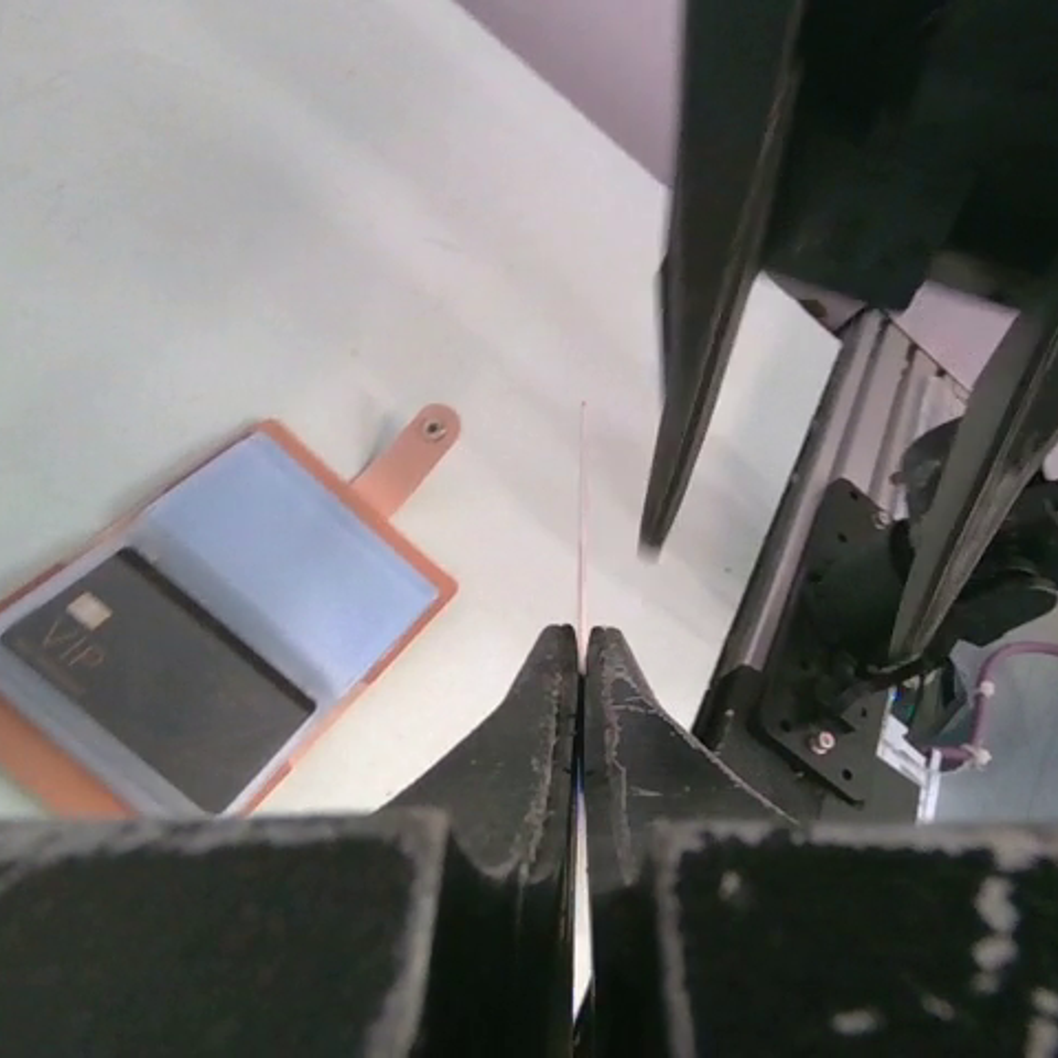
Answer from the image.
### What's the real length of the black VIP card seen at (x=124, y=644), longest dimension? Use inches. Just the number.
3.3

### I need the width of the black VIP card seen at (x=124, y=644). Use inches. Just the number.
1.9

